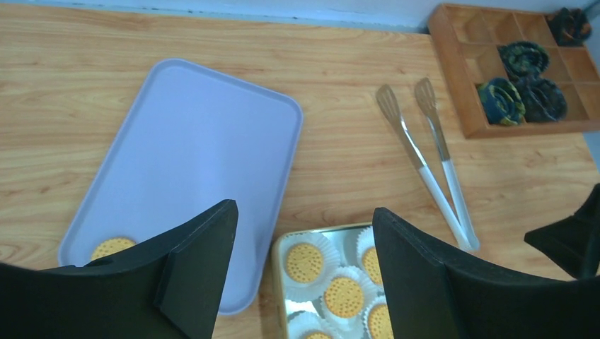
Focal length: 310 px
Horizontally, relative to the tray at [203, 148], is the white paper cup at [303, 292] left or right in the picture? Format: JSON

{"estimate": "right"}

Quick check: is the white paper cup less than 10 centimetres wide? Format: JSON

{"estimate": true}

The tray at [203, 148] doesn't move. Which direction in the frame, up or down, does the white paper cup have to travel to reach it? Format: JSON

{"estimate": "up"}

